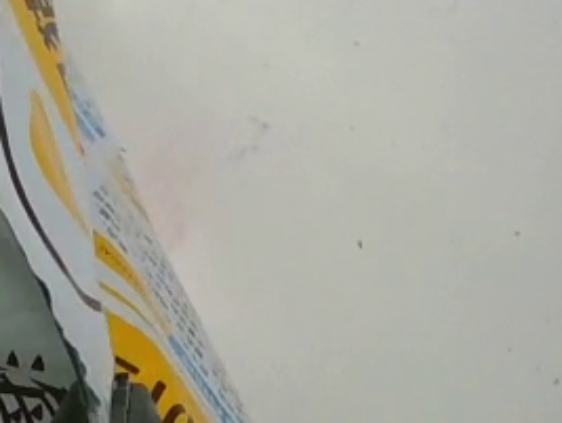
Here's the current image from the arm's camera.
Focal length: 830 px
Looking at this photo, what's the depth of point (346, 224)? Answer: I'd say 481mm.
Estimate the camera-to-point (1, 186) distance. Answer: Looks like 124mm.
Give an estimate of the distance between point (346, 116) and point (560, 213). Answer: approx 173mm
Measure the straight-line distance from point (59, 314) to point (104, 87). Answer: That's roughly 303mm.
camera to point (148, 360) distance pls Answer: I'd say 162mm.
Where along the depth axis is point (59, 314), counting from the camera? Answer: 123mm from the camera.
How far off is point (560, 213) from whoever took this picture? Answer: Somewhere near 565mm.
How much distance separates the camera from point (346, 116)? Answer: Roughly 484mm.
